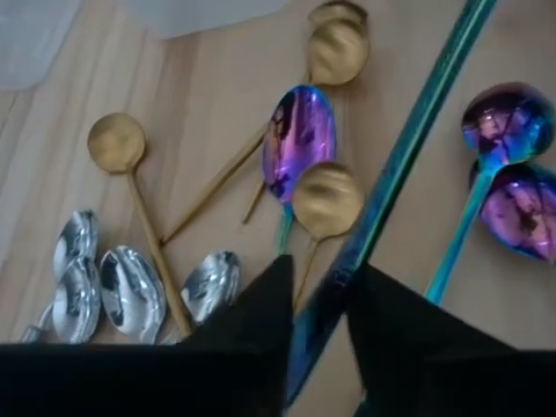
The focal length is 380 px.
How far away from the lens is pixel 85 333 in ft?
0.682

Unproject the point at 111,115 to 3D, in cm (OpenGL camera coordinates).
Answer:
(-11.1, 6.2, -25.4)

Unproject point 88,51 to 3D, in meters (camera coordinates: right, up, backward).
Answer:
(-0.160, 0.133, -0.321)

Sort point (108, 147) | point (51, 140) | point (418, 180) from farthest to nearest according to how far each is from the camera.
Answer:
point (51, 140) > point (108, 147) > point (418, 180)

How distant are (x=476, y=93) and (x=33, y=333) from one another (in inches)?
11.57

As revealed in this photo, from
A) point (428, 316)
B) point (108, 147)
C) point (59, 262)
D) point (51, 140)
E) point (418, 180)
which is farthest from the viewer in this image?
point (51, 140)

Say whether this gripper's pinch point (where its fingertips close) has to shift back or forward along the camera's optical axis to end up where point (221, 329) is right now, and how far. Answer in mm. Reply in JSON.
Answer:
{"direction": "back", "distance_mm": 45}

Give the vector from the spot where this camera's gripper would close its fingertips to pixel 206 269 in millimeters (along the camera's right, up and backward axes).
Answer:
(-50, -11, -86)

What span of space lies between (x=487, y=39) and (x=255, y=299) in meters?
0.238

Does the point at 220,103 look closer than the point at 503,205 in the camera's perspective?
No

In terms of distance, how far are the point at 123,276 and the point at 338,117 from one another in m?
0.156

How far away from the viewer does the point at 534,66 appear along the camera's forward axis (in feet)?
0.700

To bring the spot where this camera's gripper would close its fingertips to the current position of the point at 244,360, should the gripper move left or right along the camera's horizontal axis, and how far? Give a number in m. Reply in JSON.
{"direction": "left", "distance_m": 0.017}

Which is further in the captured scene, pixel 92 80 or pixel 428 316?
pixel 92 80

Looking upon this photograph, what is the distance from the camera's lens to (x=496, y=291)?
0.172 meters

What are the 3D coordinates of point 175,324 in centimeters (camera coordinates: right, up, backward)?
(-5.6, -6.3, -20.5)

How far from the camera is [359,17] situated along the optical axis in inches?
9.95

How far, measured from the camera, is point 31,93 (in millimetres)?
317

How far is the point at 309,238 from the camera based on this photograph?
8.12 inches

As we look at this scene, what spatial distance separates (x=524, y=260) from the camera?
0.174m

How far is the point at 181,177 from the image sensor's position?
0.799ft

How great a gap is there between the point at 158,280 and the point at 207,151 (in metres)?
0.089

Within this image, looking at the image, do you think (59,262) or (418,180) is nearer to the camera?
(418,180)

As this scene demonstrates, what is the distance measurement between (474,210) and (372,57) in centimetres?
12.4

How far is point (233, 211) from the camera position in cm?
22.4

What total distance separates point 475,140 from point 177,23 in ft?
0.804

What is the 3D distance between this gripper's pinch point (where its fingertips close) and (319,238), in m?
0.095
